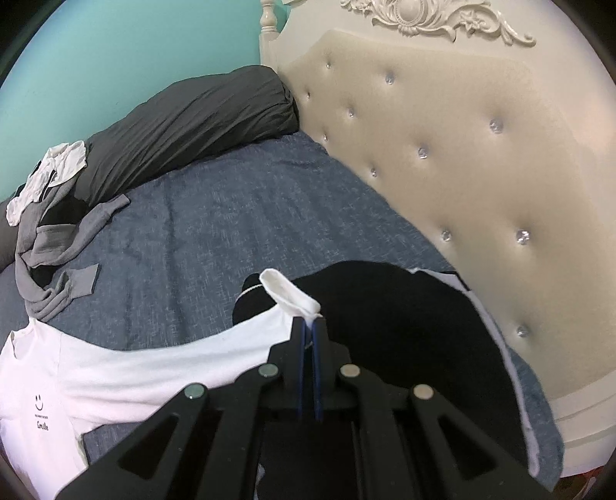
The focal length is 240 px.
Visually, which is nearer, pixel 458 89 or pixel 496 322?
pixel 458 89

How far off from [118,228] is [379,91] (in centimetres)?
64.1

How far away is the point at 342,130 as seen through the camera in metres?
0.476

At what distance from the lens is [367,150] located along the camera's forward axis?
42.8 cm

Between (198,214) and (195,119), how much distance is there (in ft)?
1.005

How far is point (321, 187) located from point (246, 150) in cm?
28.6

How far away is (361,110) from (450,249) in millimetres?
309

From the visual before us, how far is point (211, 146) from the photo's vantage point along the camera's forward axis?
22.27 inches

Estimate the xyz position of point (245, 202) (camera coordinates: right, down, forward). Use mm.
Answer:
(-125, -126, 462)

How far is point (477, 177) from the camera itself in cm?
23.8

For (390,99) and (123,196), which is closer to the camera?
(390,99)

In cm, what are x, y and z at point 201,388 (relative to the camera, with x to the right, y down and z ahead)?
(-3.6, 4.2, 6.6)

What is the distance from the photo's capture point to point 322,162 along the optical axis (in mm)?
527

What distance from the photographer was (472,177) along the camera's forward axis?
245 mm

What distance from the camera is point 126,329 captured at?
0.297 metres

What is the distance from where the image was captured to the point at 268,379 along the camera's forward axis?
75 millimetres

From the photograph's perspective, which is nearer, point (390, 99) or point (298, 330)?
point (298, 330)

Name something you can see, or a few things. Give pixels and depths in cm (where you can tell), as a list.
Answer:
- sleeve cuff (289, 294): 14.3 cm
- folded black garment (404, 327)
- tufted cream headboard (481, 173): 23.0 cm
